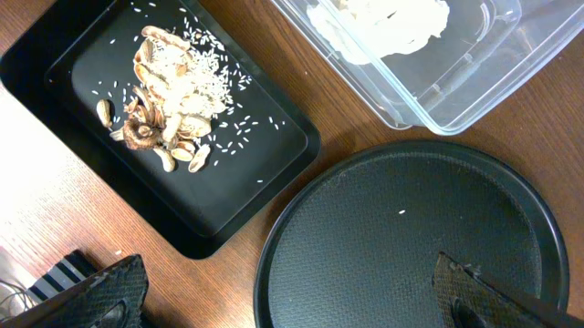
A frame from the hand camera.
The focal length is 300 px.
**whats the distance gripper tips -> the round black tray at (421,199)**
Roughly 28.9 centimeters

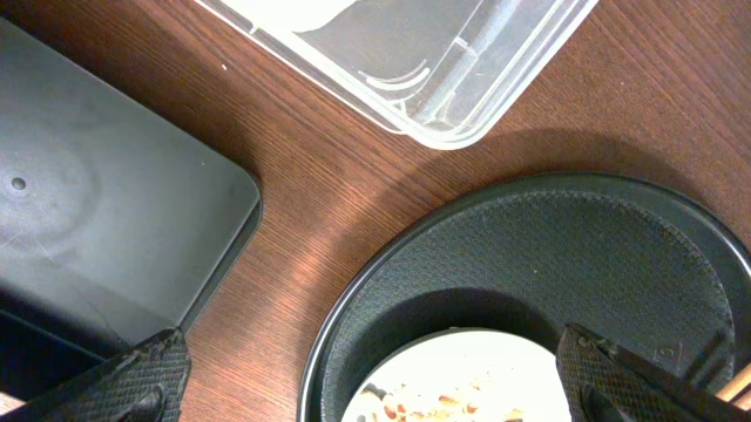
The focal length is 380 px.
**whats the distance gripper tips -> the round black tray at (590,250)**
Roughly 23.8 centimeters

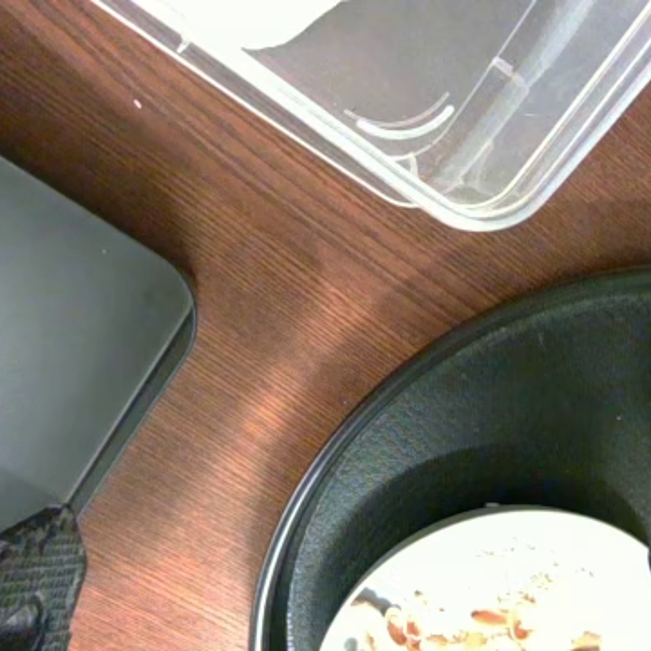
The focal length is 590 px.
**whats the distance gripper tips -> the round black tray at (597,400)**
Roughly 20.6 centimeters

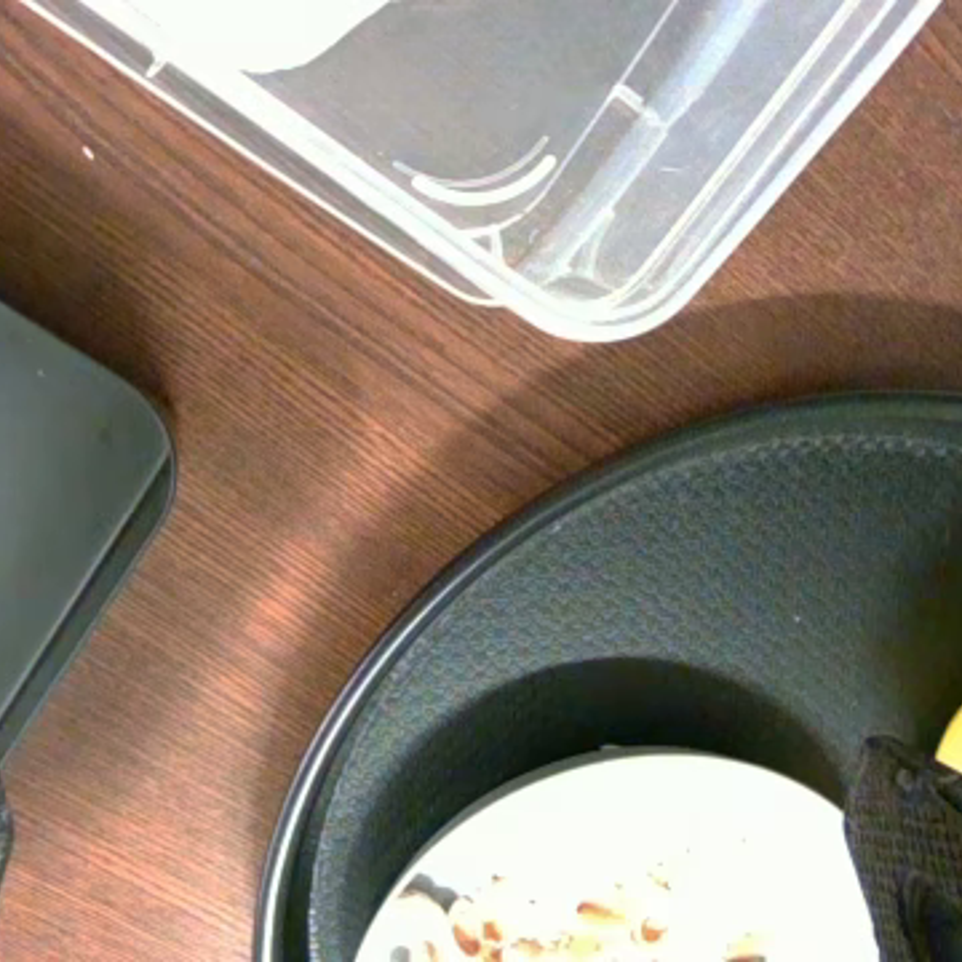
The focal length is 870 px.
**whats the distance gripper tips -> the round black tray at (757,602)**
Roughly 20.4 centimeters

